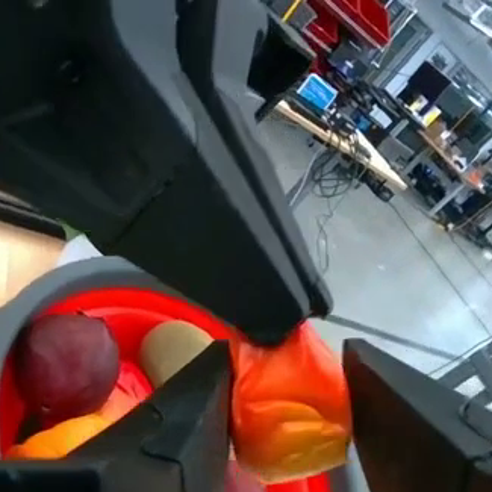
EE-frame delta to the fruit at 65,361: left 8 cm / down 5 cm / forward 8 cm
